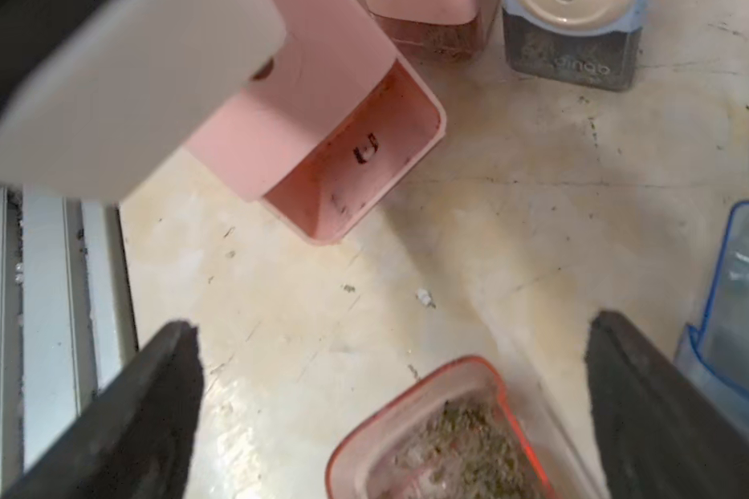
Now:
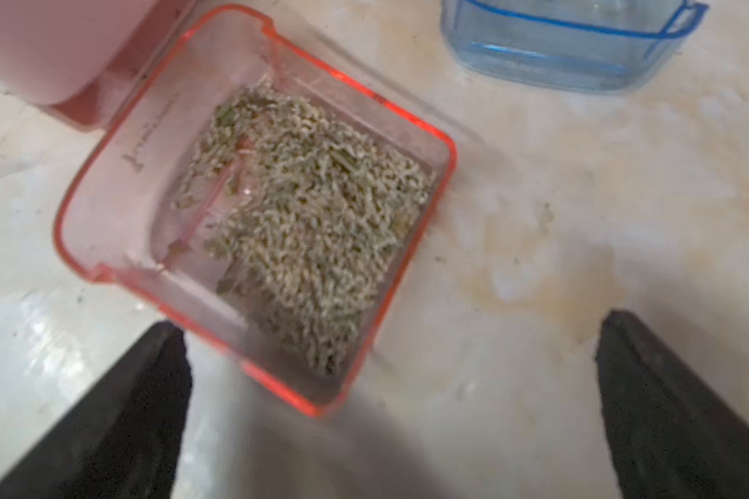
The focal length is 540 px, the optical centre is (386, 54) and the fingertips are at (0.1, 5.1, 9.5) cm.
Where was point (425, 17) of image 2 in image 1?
[662, 335]
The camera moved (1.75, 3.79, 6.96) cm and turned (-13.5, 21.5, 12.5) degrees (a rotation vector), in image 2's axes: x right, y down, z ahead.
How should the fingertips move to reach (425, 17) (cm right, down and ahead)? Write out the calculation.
Match in image 1: (662, 335)
Lens distortion: small, but non-square pixels can throw off triangulation
Depth by eye ~ 15.4 cm
Right of the camera = (x - centre x) * depth / focal length = (425 - 386) * 15.4 / 540 = 1.1 cm
Down from the camera = (y - centre y) * depth / focal length = (17 - 54) * 15.4 / 540 = -1.1 cm
From the fingertips = (right, down, depth) - fingertips = (1.1, -1.1, 15.4) - (0.1, 5.1, 9.5) = (1.0, -6.2, 5.9) cm
Between the fingers? no
